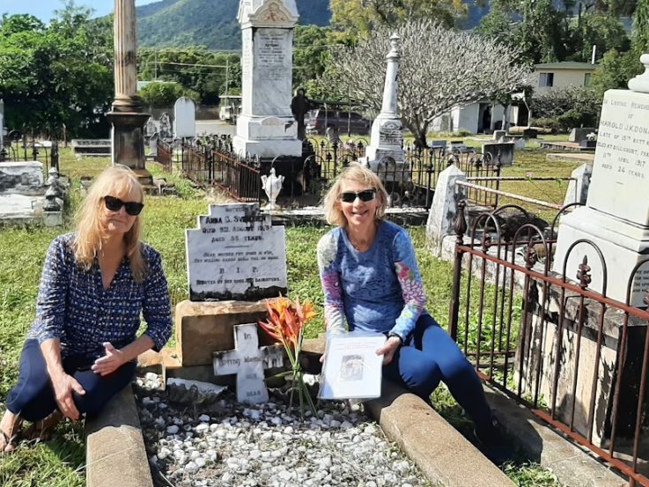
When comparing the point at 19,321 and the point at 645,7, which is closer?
the point at 19,321

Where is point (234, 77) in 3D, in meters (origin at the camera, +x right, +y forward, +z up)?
(-6.84, 55.29, 12.64)

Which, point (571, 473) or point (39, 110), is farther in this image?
point (39, 110)

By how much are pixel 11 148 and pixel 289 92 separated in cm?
876

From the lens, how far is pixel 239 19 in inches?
507

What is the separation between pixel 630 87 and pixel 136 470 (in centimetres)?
295

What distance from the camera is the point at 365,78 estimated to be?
30.6 metres

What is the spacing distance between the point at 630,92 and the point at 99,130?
3009cm

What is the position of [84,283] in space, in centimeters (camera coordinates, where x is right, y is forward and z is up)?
(-110, 330, -18)

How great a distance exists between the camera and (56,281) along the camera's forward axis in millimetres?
3218

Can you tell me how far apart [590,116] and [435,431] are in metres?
40.3

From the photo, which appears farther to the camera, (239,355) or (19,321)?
(19,321)

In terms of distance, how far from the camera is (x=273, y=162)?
10295 millimetres

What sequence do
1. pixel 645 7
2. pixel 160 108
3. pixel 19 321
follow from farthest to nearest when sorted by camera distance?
pixel 160 108 > pixel 645 7 > pixel 19 321

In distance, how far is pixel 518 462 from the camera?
11.4 ft

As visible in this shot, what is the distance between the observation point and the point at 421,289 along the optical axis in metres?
3.67

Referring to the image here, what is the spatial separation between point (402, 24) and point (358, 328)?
3730 centimetres

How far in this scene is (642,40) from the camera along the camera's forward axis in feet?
96.4

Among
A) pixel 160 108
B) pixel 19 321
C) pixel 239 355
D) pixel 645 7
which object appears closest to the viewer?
pixel 239 355

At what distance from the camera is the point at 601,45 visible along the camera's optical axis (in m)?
53.4

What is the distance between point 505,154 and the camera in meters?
22.3

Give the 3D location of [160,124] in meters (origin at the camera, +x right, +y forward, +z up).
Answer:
(-6.23, 27.50, 4.52)

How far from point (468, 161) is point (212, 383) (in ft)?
39.8
